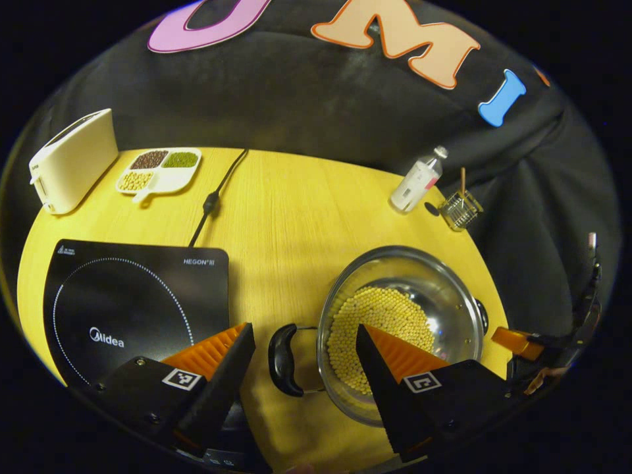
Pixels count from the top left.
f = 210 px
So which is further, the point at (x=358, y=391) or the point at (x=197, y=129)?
point at (x=197, y=129)
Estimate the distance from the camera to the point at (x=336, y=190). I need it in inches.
16.1
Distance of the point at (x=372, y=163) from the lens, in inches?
19.8
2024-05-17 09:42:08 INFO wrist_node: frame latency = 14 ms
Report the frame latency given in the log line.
14 ms
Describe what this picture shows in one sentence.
A fisheye view shows two black and orange gripper jaws over a light wooden table with a cooktop, a metal pot of small yellow balls, a toaster, a divided tray and a bottle.
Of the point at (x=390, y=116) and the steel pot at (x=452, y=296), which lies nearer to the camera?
steel pot at (x=452, y=296)
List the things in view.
Cooktop, metal pot, yellow balls, toaster, divided tray, bottle, wire holder, cable, table, colourful letters, black cloth, gripper jaws
